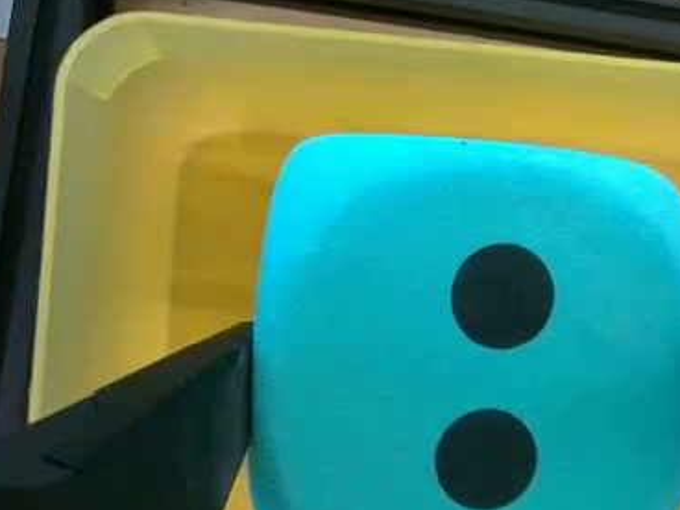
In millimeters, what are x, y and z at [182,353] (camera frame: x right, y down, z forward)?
(-23, 15, 95)

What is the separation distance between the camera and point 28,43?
0.189 metres

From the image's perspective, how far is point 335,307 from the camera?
0.319 feet

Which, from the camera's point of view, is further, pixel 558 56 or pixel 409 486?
pixel 558 56

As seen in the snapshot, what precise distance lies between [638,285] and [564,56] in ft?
0.226

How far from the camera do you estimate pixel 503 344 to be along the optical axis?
0.095 metres

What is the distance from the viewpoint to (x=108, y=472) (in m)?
0.068

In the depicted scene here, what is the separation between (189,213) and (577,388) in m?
0.144

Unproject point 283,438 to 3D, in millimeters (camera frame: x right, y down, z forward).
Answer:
(-9, 29, 98)

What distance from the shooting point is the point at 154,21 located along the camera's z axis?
14.1 centimetres

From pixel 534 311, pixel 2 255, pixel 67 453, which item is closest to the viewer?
pixel 67 453

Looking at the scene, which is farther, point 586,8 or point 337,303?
point 586,8

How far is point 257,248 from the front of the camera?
203 millimetres

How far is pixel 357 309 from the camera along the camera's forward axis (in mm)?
97

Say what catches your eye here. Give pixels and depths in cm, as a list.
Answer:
- yellow tray [109, 85]: 15.6 cm
- teal die [477, 344]: 9.6 cm

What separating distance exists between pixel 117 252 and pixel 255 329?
0.093 m

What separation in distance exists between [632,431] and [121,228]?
144 mm

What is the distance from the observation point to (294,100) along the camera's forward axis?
18.0cm
